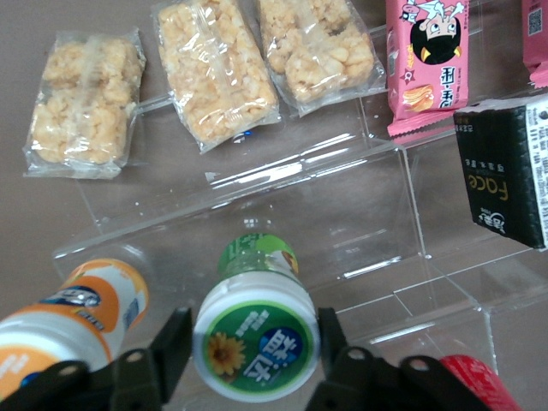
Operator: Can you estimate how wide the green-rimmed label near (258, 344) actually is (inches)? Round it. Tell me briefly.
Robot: In reality, the green-rimmed label near (258, 344) is 2 in wide.
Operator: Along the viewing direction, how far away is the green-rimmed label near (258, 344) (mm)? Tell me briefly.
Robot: From the viewpoint of this photo, the green-rimmed label near (258, 344) is 135 mm away.
